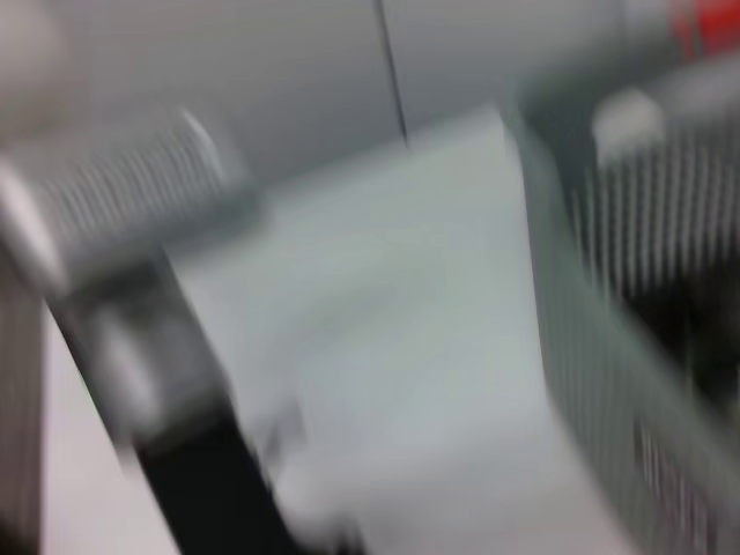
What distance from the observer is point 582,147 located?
406mm

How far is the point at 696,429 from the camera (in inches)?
10.29

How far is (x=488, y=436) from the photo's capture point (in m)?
0.43

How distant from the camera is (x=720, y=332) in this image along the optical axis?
0.45 metres

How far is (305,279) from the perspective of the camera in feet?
1.83

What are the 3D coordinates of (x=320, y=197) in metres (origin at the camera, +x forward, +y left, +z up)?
(0.621, 0.050, 0.075)

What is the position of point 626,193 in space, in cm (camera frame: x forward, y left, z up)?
(44.5, -15.7, 5.6)

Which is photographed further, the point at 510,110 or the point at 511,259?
the point at 511,259

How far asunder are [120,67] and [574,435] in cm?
55.2

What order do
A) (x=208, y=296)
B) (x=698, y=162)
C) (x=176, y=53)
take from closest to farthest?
(x=698, y=162)
(x=208, y=296)
(x=176, y=53)

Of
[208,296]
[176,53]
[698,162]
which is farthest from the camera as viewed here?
[176,53]

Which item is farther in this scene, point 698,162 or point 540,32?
point 540,32

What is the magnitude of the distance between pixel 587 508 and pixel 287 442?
0.623ft

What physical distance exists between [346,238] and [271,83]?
0.26 metres

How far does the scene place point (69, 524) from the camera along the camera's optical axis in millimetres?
453

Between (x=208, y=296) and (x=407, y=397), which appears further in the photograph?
(x=208, y=296)

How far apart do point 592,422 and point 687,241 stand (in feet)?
0.55

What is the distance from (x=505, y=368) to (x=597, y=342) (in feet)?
0.48

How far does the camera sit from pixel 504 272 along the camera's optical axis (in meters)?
0.52

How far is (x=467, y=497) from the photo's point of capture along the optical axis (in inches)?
16.22

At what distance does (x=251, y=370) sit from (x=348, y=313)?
0.08m

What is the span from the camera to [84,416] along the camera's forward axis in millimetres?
509

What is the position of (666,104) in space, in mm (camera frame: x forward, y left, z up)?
(413, -169, 104)
